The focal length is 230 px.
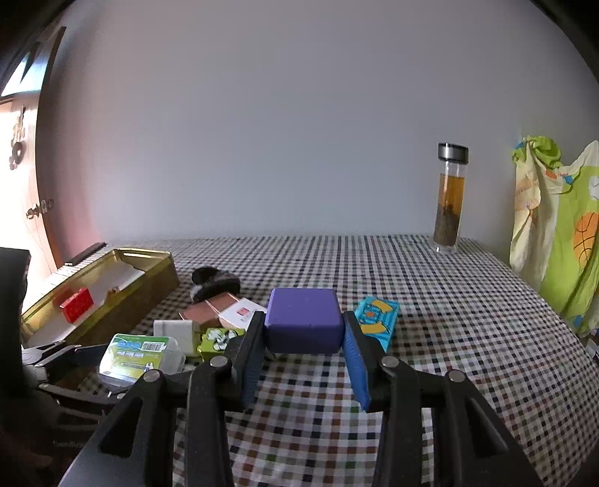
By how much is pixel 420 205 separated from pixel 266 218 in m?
0.341

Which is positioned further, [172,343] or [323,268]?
[323,268]

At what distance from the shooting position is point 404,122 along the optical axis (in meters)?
0.379

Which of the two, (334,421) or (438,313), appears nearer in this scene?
(334,421)

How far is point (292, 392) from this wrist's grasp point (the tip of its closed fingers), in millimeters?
82

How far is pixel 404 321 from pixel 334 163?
0.332 metres

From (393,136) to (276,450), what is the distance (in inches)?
20.14

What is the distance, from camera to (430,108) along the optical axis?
35.5cm

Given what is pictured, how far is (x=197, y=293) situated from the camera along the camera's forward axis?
0.854 feet

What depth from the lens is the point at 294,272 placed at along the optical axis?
0.353 meters

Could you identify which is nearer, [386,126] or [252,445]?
[252,445]

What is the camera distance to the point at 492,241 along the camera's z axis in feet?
1.464

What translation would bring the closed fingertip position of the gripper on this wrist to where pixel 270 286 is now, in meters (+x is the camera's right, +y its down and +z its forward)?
(-0.045, 0.005, 0.188)

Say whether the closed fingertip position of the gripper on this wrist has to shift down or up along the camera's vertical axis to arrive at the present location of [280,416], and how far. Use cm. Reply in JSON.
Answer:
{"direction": "down", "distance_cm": 8.4}

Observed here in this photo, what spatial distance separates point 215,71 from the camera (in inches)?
14.13

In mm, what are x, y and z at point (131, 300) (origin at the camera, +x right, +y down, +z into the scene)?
(-215, 55, 228)

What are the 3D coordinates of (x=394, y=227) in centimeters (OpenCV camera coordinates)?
(20.4, -6.5, 47.6)

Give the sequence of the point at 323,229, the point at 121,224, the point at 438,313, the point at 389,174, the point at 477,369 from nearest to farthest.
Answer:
1. the point at 477,369
2. the point at 438,313
3. the point at 389,174
4. the point at 323,229
5. the point at 121,224

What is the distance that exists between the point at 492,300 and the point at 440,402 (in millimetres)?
294

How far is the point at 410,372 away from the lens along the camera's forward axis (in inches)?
2.55

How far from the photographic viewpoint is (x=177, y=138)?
17.02 inches

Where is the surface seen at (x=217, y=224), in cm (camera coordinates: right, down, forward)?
(-20.2, -7.6, 51.6)

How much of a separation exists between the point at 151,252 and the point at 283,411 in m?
0.323

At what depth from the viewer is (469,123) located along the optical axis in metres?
0.349

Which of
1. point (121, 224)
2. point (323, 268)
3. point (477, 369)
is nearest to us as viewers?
point (477, 369)

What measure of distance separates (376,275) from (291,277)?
12.7 cm

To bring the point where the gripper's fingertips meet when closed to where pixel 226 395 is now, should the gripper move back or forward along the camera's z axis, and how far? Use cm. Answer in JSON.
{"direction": "back", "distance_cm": 6.9}
